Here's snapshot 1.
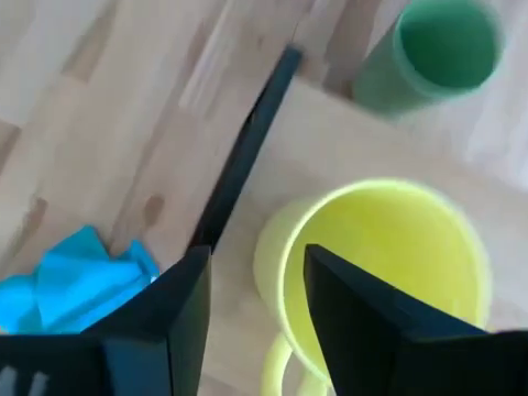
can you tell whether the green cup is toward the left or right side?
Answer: right
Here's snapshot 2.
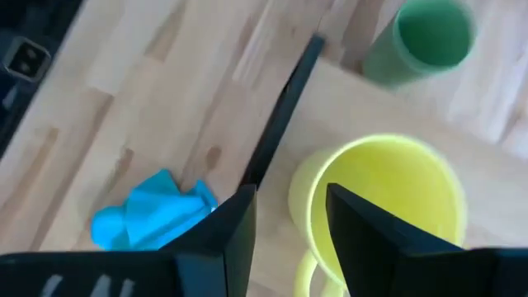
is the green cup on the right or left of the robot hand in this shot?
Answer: right
